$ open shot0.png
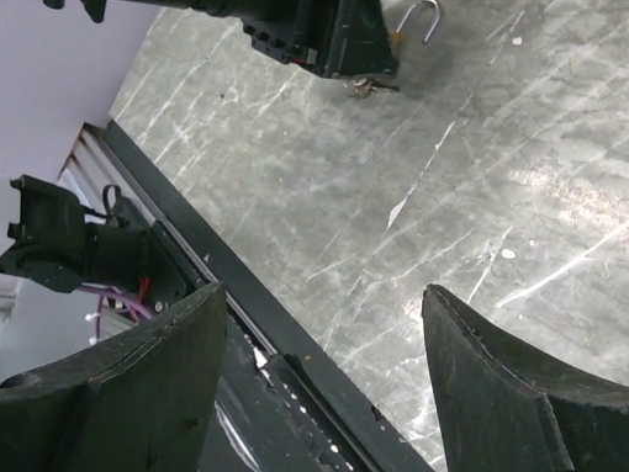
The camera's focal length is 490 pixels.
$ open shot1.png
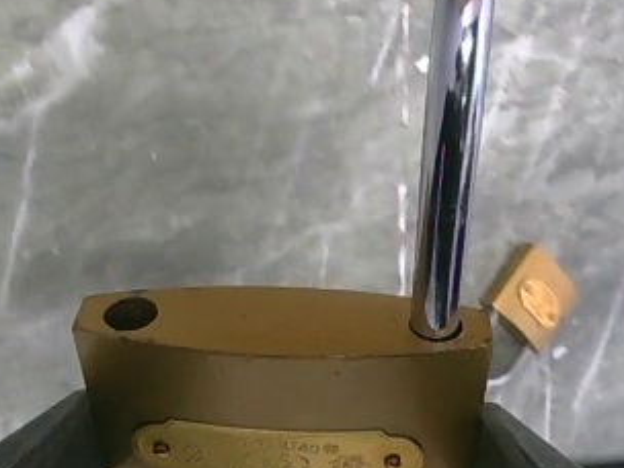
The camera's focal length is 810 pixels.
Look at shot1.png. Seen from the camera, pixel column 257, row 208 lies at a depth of 27 cm.
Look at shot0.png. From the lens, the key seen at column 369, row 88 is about 38 cm away.
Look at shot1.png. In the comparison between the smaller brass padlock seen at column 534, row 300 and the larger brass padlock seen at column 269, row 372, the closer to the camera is the larger brass padlock.
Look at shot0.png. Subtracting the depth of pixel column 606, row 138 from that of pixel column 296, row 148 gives 16 cm.
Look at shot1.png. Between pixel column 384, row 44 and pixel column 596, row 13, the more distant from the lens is pixel column 596, row 13.
